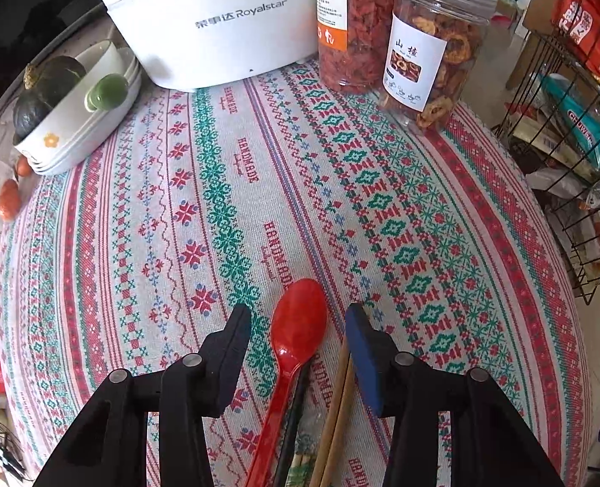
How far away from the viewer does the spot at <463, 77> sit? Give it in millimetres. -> ~117 mm.
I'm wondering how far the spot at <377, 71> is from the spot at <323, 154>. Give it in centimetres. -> ~8.2 cm.
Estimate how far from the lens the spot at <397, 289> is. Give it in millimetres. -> ~133 mm.
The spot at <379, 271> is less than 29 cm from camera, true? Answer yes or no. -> Yes.
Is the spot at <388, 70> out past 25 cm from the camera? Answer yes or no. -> No.
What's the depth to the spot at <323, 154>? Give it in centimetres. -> ~16.5 cm.
